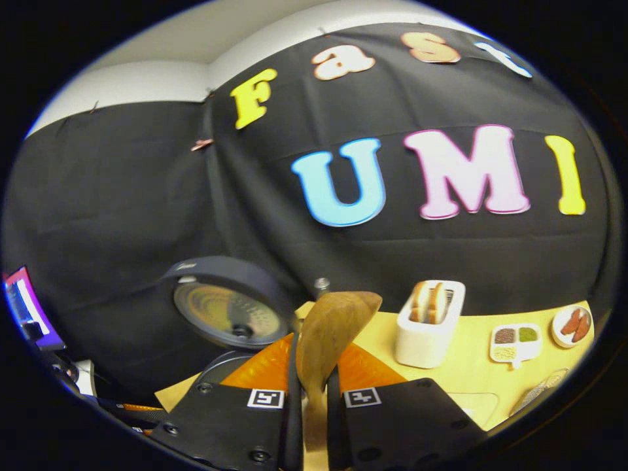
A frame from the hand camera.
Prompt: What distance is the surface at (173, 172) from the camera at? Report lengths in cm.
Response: 87.1 centimeters.

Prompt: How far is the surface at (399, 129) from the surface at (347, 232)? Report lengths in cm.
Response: 44.6 centimeters.

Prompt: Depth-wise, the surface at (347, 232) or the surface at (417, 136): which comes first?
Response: The surface at (417, 136).

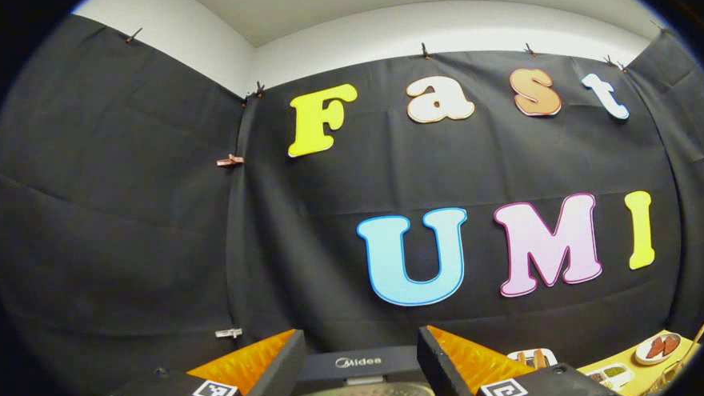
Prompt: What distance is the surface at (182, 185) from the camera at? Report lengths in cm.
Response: 72.4 centimeters.

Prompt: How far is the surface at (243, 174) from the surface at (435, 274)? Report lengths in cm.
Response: 80.5 centimeters.

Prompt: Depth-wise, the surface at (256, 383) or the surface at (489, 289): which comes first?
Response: The surface at (256, 383).

